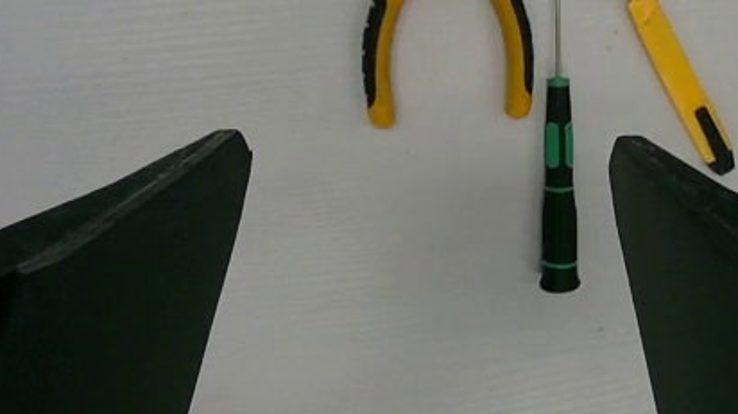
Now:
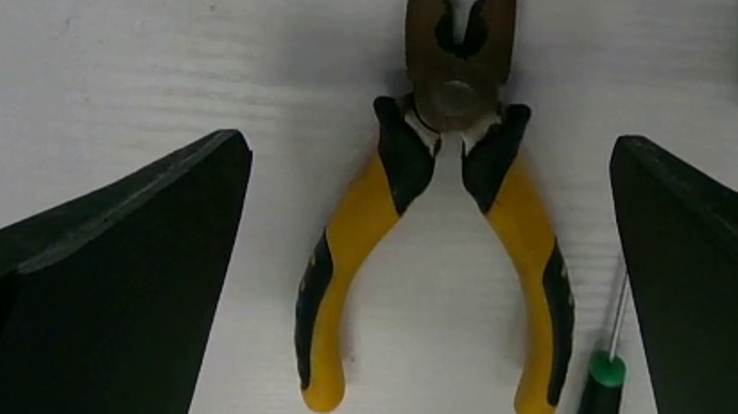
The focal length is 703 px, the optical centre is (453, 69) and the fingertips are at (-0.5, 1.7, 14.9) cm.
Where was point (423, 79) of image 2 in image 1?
out of view
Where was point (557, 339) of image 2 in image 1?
[524, 40]
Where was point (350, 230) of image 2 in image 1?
out of view
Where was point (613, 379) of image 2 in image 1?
[562, 82]
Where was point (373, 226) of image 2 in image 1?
out of view
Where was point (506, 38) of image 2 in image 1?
out of view
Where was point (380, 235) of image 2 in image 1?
out of view
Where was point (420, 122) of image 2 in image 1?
out of view
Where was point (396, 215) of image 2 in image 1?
out of view
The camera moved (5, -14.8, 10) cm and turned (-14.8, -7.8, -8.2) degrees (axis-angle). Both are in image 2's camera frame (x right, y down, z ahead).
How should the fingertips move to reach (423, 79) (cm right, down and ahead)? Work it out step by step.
In image 1: out of view, so can't triangulate
Estimated depth ~ 15.2 cm
Right of the camera = (x - centre x) * depth / focal length = (423 - 453) * 15.2 / 703 = -0.6 cm
Down from the camera = (y - centre y) * depth / focal length = (79 - 69) * 15.2 / 703 = 0.2 cm
From the fingertips = (right, down, depth) - fingertips = (-0.6, 0.2, 15.2) - (-0.5, 1.7, 14.9) = (-0.1, -1.5, 0.3) cm
Between the fingers? maybe
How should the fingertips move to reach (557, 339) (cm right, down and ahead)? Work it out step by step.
In image 1: (524, 40)
Lens distortion: small
With the camera's turn undone = (524, 40) rotated by (14.8, 7.8, 8.2) degrees = (646, -132)
Shift in y = -132 - 339 = -471 px
Pixels from centre = -132 - 69 = -201 px
Depth = (focal length * move down - pixels from centre * move ahead) / shift = (703 * (-14.8) - (-201) * 10) / (-471) = (-10404.4 - (-2010)) / (-471) = -8394.4 / (-471) = 17.8 cm
Right of the camera = (x - centre x) * depth / focal length = (557 - 453) * 17.8 / 703 = 2.6 cm
Down from the camera = (y - centre y) * depth / focal length = (339 - 69) * 17.8 / 703 = 6.8 cm
From the fingertips = (right, down, depth) - fingertips = (2.6, 6.8, 17.8) - (-0.5, 1.7, 14.9) = (3.1, 5.1, 2.9) cm
Between the fingers? no
